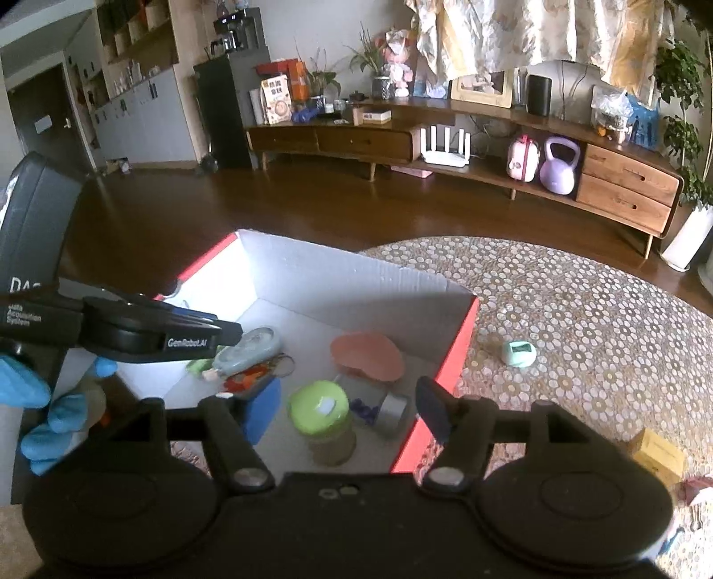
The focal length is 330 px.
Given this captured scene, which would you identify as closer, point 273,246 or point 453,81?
point 273,246

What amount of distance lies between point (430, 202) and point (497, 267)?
1.27m

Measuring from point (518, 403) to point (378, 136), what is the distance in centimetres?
159.7

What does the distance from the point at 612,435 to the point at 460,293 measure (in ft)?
0.75

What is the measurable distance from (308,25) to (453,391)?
89.57 inches

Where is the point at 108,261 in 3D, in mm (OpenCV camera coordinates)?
(-1506, -268, 1654)

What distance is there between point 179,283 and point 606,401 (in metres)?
0.48

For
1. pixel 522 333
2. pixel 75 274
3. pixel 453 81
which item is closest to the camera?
pixel 522 333

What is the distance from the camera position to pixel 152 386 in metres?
0.31

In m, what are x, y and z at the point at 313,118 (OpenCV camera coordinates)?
(-0.228, -1.121, 1.781)

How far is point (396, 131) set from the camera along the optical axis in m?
1.50

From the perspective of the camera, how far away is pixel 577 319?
1.171 feet

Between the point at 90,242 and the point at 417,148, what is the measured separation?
92.21 inches

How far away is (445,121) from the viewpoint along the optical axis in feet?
4.82

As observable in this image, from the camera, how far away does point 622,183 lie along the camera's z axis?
101.8 cm

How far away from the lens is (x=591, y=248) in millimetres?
1238

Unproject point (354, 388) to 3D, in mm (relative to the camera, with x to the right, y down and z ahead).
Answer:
(4, 83, 323)

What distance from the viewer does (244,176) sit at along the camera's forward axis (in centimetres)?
215.9

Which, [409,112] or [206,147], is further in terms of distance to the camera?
[206,147]

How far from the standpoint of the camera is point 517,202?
1.54 meters

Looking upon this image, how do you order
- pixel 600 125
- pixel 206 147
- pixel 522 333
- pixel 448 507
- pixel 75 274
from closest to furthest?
pixel 448 507 → pixel 522 333 → pixel 600 125 → pixel 75 274 → pixel 206 147

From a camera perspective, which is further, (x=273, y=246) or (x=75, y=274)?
(x=75, y=274)

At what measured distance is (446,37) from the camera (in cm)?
118.9
